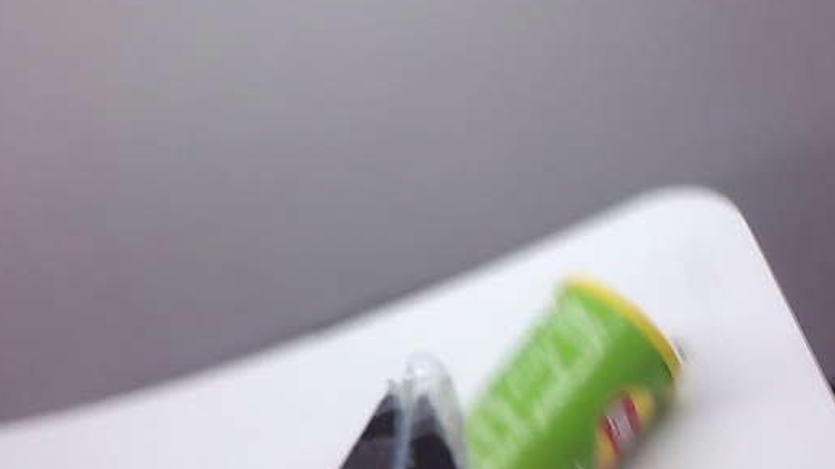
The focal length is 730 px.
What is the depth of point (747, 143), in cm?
80.7
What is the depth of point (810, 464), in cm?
31.7
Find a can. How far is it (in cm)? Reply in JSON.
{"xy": [566, 410], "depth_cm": 32.2}
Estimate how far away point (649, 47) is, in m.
0.76
